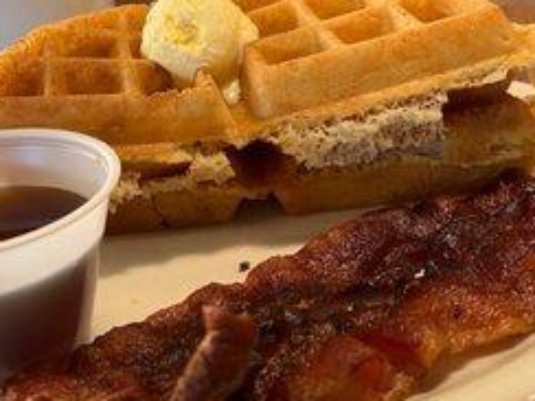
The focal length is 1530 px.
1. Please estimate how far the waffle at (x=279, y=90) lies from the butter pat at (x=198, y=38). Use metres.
That's roughly 0.037 m.
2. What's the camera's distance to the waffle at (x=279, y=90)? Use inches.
That's 18.0 in.
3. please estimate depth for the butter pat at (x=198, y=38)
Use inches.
Somewhere near 19.0 in.
